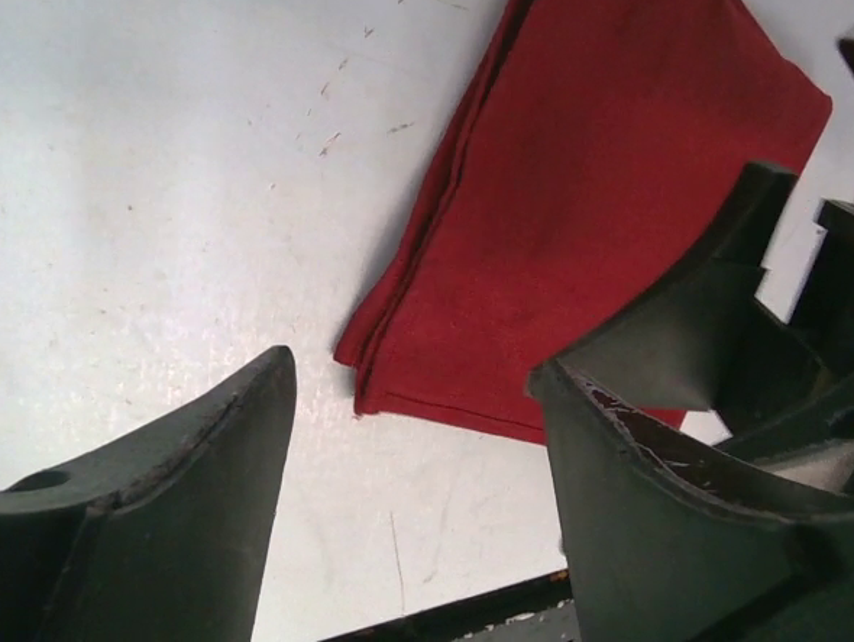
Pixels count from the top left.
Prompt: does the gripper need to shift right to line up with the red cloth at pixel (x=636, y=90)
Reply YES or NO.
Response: YES

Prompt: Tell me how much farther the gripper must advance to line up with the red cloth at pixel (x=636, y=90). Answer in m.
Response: 0.190 metres

